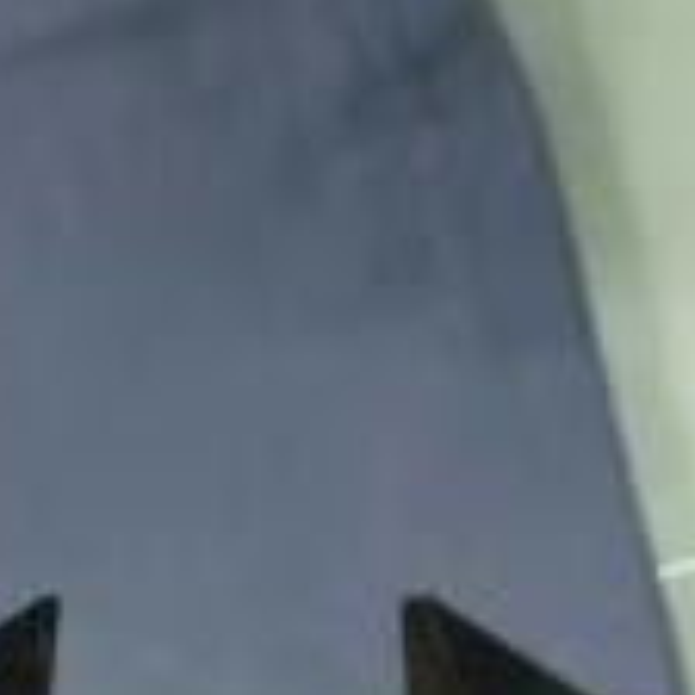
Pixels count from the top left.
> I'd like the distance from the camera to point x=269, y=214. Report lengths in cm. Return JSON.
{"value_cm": 24.3}
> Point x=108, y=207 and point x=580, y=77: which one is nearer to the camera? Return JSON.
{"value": "point x=580, y=77"}
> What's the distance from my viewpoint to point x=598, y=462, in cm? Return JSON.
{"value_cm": 22.5}
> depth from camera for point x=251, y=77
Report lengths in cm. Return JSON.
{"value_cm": 23.7}
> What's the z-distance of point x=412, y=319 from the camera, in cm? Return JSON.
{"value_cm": 23.3}
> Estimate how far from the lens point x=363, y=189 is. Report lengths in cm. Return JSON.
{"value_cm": 23.2}
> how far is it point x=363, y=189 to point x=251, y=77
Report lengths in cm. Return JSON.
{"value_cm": 2.7}
